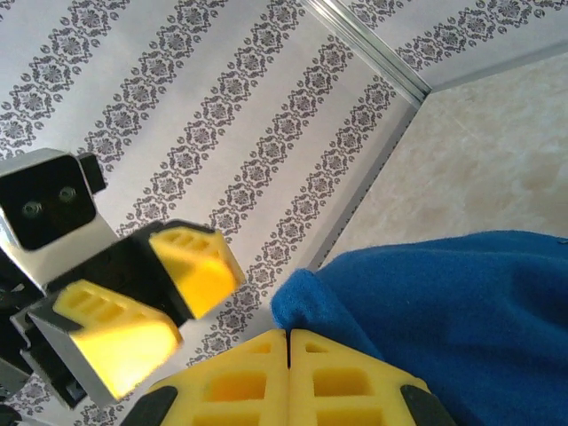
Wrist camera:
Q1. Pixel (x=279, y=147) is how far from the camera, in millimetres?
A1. 744mm.

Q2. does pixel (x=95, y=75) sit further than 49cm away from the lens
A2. Yes.

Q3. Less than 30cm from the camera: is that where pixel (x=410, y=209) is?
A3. No.

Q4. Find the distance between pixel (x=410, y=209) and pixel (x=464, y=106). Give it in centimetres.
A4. 21.1cm.

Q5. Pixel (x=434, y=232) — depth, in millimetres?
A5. 489mm.

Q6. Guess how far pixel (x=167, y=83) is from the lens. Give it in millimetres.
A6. 666mm.

